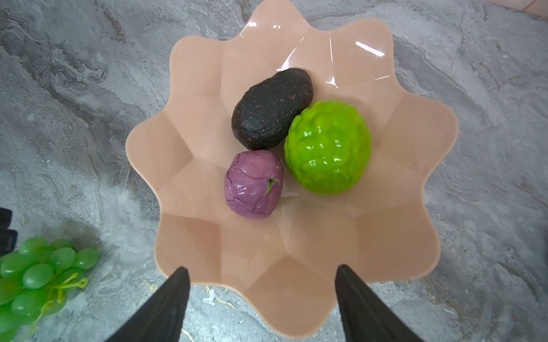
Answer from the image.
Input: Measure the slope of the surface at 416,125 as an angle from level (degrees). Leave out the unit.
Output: 50
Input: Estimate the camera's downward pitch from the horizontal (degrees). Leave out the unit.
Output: 78
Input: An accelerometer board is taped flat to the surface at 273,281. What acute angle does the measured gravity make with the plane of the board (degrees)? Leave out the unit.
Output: 40
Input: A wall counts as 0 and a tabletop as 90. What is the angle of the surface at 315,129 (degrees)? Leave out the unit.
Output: 63
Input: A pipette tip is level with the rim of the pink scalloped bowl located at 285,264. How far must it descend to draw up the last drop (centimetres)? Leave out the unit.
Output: 6.2
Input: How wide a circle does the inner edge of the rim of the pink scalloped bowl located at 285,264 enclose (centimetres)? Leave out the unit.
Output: 23.5
